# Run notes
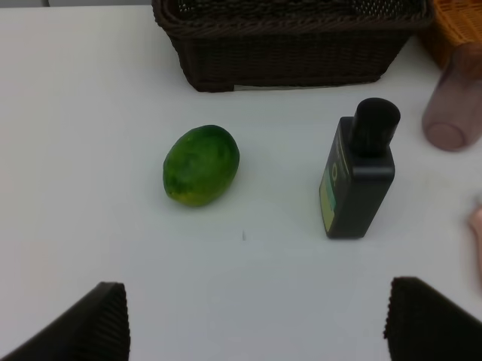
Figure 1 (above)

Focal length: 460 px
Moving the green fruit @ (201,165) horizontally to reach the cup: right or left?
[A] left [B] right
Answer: [B]
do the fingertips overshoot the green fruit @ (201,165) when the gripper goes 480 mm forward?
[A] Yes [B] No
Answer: [A]
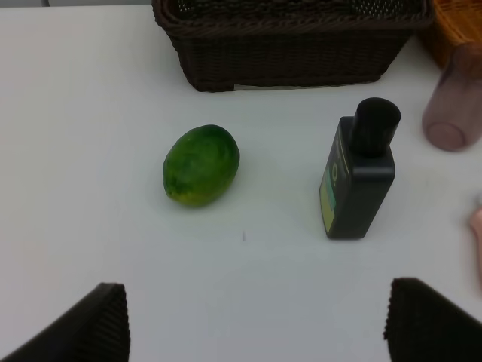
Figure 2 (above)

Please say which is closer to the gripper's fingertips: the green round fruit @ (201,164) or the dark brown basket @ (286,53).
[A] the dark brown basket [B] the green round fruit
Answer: [B]
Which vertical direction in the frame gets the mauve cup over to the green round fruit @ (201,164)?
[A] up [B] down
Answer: [B]
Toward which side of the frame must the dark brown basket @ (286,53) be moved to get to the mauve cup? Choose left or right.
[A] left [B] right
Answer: [B]
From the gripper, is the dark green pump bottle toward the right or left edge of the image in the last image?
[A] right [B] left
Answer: [A]
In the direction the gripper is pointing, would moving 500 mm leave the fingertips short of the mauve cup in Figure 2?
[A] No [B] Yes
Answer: [A]
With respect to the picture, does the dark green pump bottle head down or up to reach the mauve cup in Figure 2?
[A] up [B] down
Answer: [A]
